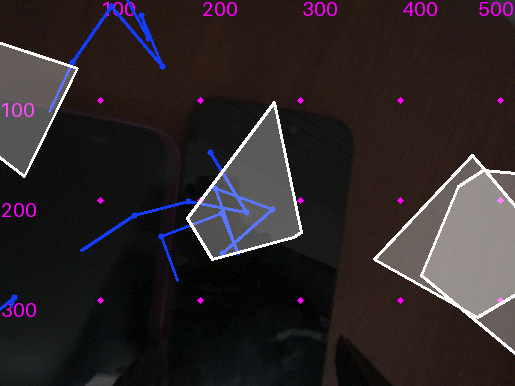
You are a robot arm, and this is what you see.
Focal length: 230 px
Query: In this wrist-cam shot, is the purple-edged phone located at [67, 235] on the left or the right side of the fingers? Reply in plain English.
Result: Left, no doubt.
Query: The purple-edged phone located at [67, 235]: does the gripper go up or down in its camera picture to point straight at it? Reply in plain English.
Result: I'd say up.
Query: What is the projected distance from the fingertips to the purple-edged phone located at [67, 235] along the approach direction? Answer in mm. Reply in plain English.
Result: Roughly 22 millimeters.
